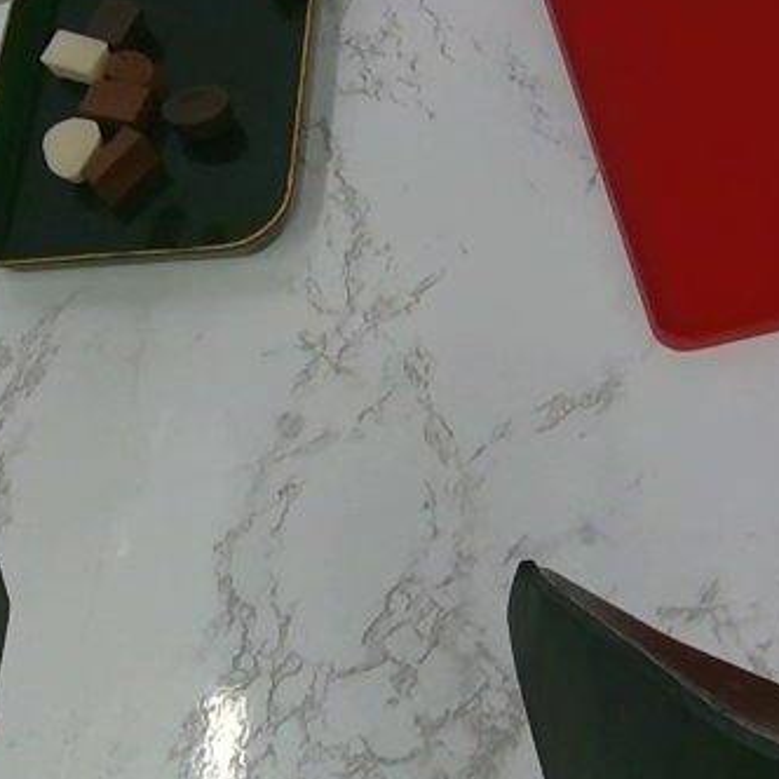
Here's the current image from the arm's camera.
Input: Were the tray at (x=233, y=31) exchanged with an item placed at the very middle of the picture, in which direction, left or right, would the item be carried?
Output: left
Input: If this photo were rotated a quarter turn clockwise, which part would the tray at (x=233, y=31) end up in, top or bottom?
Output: top
